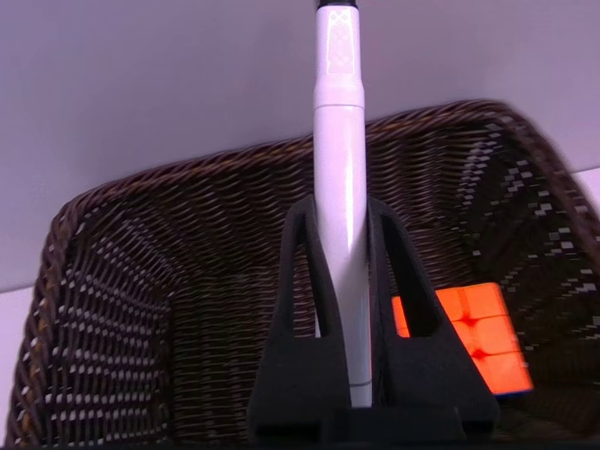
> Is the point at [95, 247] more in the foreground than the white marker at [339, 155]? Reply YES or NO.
NO
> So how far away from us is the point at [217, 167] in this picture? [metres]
0.256
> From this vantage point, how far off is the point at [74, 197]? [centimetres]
28.7
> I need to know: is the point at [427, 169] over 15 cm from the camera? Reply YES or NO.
YES
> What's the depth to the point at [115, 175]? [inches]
10.8
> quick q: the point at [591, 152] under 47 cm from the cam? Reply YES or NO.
YES
